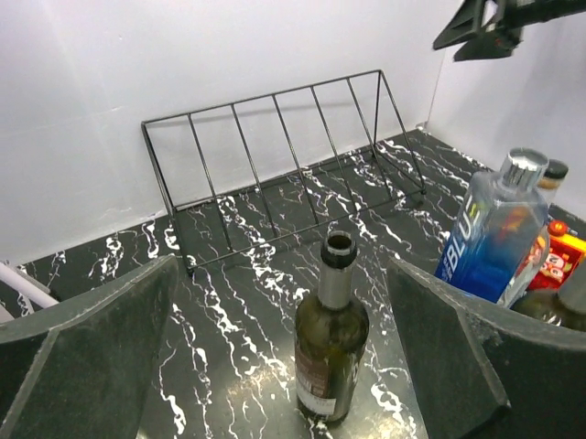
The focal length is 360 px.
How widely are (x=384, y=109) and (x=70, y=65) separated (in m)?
0.695

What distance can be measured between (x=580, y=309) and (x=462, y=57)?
468 mm

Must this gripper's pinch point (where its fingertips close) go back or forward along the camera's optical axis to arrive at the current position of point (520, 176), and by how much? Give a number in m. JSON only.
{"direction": "forward", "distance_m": 0.173}

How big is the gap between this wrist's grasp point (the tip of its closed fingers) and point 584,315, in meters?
0.307

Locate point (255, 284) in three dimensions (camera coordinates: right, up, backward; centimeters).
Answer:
(-5.3, -10.7, -61.5)

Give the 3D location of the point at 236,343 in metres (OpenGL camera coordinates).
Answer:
(-0.074, -0.181, -0.535)

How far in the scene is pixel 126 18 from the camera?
0.544 m

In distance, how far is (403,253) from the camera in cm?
65.7

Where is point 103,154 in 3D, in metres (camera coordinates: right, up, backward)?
(-0.329, 0.123, -0.639)

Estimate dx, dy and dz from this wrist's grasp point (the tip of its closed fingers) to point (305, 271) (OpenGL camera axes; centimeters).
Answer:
(3.6, -6.8, -48.5)

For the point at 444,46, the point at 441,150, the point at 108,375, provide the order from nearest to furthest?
the point at 108,375, the point at 444,46, the point at 441,150

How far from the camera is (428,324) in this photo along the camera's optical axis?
0.378 ft

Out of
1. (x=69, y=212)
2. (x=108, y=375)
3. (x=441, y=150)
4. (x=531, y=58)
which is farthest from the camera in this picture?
(x=441, y=150)

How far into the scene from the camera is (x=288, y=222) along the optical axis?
0.728 m

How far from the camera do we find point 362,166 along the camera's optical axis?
0.869 metres

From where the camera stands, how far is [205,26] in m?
0.603

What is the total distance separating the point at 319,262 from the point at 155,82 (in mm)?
426

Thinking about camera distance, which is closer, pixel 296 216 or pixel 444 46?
pixel 444 46

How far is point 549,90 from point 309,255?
57.6cm

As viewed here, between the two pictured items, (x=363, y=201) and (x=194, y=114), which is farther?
(x=363, y=201)

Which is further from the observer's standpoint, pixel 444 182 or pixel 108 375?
pixel 444 182

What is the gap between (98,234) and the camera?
0.714 m

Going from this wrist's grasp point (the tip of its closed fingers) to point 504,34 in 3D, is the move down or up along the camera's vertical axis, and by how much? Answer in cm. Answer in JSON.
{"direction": "up", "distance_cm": 29.3}

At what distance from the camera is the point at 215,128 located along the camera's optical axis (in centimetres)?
71.9

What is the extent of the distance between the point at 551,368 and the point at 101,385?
9.6 centimetres

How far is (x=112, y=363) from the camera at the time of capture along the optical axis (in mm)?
88

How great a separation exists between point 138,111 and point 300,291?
1.386 ft
